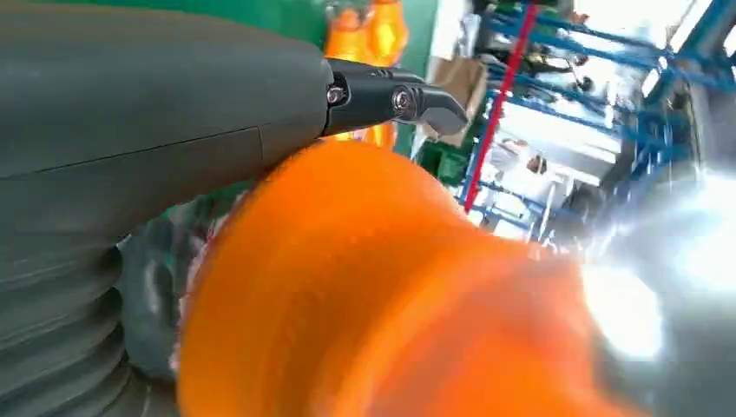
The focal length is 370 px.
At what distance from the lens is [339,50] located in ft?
1.539

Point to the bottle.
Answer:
[391, 294]
